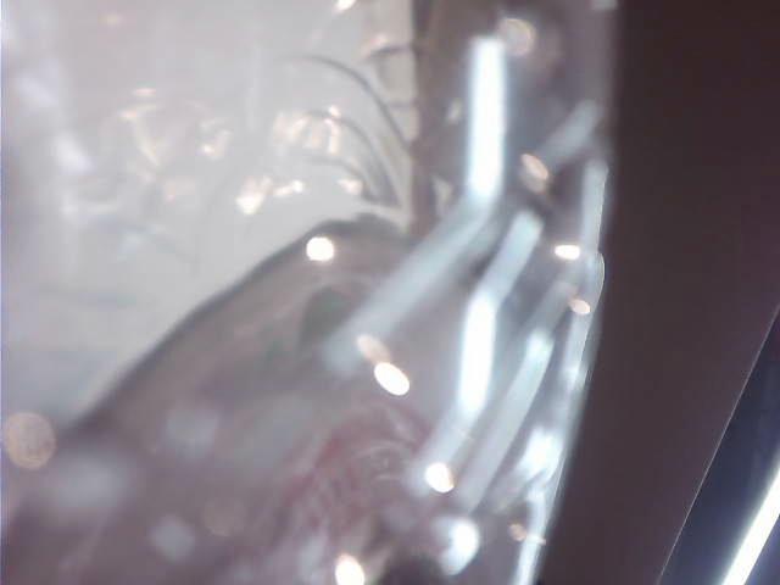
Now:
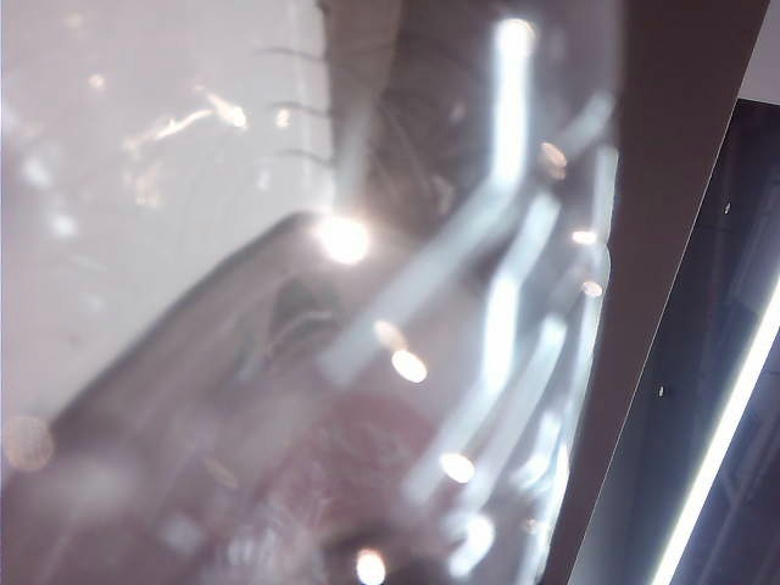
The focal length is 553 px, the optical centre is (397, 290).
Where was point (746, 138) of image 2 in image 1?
out of view
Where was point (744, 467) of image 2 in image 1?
out of view
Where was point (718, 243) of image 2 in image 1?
out of view
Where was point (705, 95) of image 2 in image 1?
out of view
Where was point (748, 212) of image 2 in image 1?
out of view
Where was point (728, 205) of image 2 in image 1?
out of view
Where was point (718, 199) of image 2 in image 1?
out of view
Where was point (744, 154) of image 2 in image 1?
out of view
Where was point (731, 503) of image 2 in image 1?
out of view
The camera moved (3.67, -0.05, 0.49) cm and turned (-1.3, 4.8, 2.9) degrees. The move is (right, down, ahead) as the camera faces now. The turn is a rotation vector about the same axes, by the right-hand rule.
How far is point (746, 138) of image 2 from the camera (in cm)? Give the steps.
Match in image 1: out of view, so can't triangulate
Depth ≈ 296.7 cm
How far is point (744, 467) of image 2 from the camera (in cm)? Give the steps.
Match in image 1: out of view, so can't triangulate
Depth ≈ 279.2 cm
